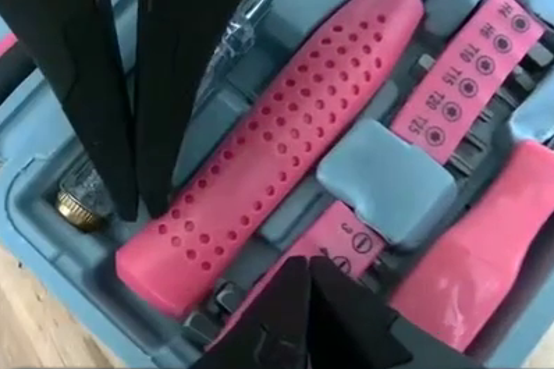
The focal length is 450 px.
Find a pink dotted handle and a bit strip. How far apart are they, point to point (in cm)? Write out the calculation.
Pink dotted handle: at (273, 139), depth ~ 10.7 cm
Bit strip: at (368, 234), depth ~ 10.5 cm
Offset across the image ~ 3.1 cm
Depth offset = 10.7 - 10.5 = 0.2 cm
Total distance = sqrt(offset across the image**2 + depth offset**2) = sqrt(3.1**2 + 0.2**2) = 3.1 cm
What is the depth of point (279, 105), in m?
0.108
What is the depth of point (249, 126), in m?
0.108
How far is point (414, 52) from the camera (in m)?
0.121
